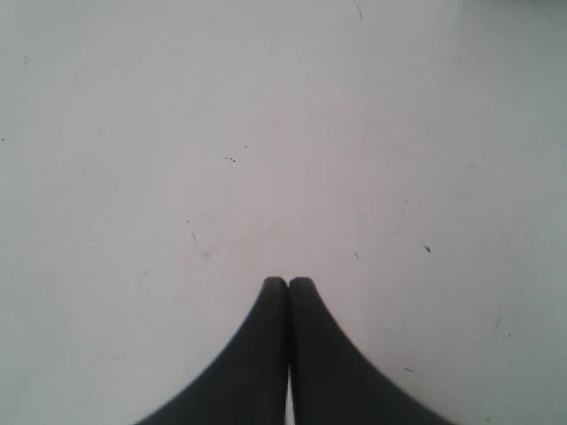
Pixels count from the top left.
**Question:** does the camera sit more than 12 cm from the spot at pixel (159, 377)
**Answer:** Yep.

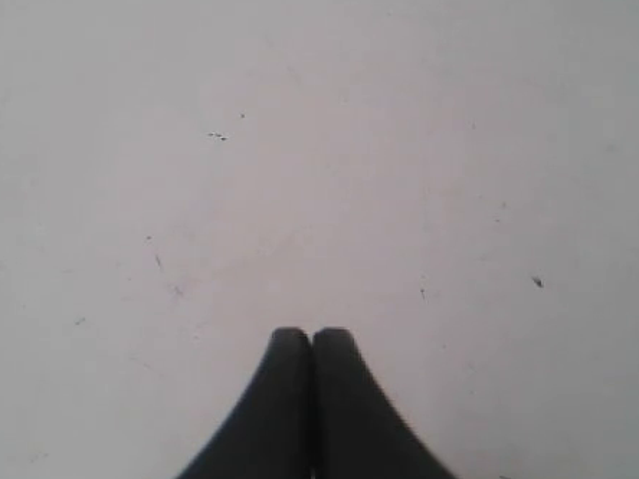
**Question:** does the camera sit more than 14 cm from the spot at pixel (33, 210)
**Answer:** Yep.

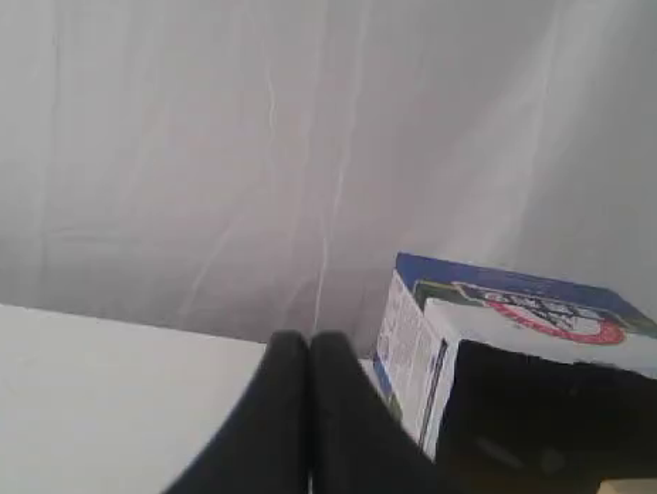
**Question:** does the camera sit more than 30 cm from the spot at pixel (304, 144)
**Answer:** Yep.

